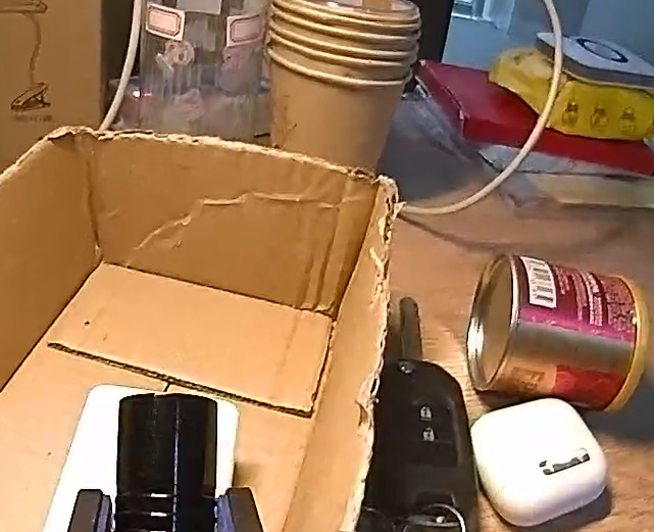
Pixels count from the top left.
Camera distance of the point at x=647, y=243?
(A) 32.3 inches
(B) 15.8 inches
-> B
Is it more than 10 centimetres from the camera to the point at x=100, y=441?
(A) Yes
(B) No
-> A
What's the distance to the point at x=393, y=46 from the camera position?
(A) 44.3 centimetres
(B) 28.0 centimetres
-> B
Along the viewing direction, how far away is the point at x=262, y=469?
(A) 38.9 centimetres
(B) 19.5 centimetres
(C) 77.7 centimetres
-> B
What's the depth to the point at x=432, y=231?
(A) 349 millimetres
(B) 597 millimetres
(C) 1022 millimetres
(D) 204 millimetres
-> A
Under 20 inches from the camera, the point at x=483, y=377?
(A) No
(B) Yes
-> B
